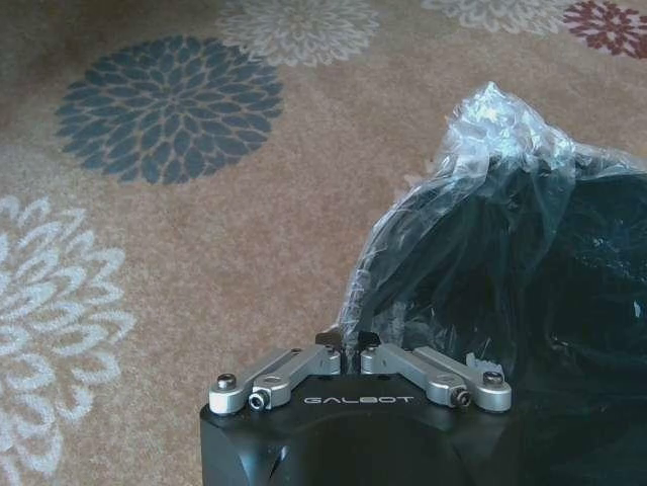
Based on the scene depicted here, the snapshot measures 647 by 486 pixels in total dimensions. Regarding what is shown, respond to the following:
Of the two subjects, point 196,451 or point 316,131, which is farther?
point 316,131

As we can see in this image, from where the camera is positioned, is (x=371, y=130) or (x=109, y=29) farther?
(x=109, y=29)

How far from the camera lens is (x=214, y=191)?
0.587m

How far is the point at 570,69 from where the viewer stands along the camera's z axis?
77.7 cm

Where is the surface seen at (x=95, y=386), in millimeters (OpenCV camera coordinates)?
(-257, 153, 442)

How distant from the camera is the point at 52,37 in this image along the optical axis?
75.7 centimetres

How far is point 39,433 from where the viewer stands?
41.5 centimetres

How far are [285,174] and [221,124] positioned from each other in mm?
154

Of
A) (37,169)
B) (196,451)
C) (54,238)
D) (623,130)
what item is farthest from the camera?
(623,130)

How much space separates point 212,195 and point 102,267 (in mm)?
175

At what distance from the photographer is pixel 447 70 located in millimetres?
759

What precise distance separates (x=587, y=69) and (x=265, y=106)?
2.094ft

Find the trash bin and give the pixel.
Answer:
(526,273)

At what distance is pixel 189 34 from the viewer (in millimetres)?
782

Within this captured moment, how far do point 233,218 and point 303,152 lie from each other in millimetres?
162

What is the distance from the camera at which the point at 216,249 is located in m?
0.538

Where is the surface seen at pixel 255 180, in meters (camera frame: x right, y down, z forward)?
(-0.106, -0.103, 0.601)

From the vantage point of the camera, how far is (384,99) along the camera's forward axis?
0.707m
